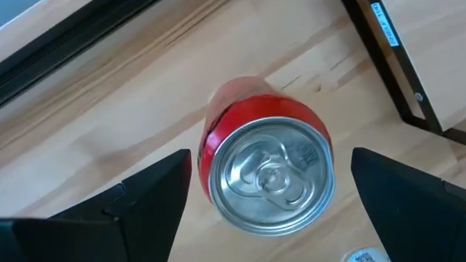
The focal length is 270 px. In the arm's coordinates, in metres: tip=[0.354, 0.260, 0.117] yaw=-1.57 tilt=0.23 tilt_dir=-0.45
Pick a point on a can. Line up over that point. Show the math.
Can: pixel (265, 157)
Where the gripper would land: (274, 161)
Error right in the image ≈ -0.004 m
Error up in the image ≈ 0.002 m
Image right, in the arm's axes = (cos(yaw), sin(yaw)) = (cos(-1.57), sin(-1.57)) = (0.001, -1.000)
Image up, in the arm's axes = (-sin(yaw), cos(yaw)) = (1.000, 0.001)
Move = error right · image right + error up · image up = -0.004 · (0.001, -1.000) + 0.002 · (1.000, 0.001) = (0.002, 0.004) m
Goal = tip + move = (0.354, 0.260) + (0.002, 0.004) = (0.356, 0.264) m
Length of the move = √(0.002² + 0.004²) = 0.004 m
Lined up before the move (within 0.02 m)? 0.004 < 0.02, so yes
